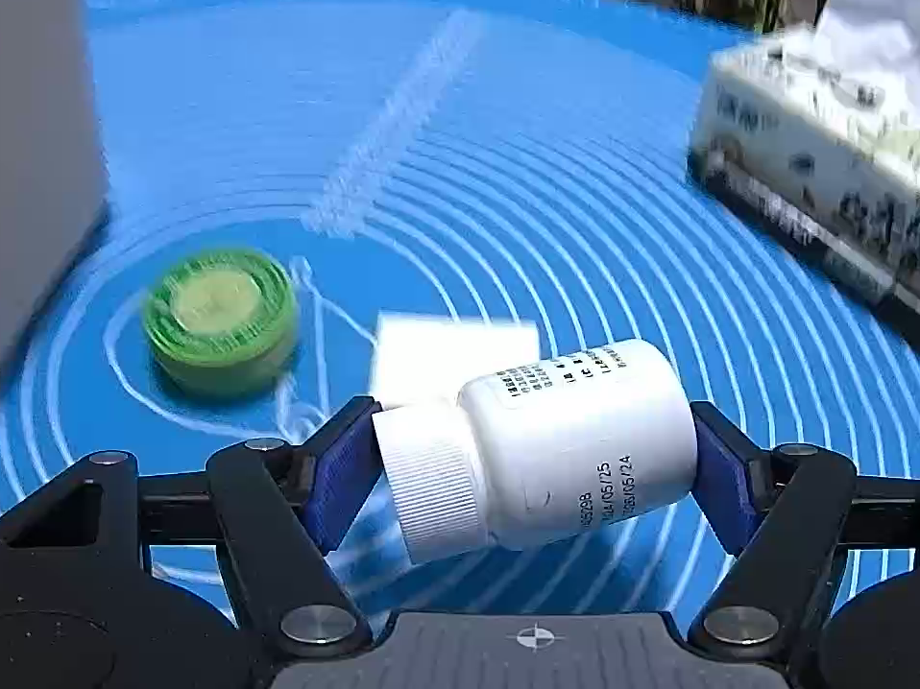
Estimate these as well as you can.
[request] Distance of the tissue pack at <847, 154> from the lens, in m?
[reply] 0.266
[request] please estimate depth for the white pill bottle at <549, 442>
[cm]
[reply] 11.6
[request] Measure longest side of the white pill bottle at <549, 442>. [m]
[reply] 0.053
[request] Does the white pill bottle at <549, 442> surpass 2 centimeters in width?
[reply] Yes.
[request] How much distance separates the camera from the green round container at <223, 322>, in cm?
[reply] 19.7
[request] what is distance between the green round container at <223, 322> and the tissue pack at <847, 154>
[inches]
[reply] 9.2
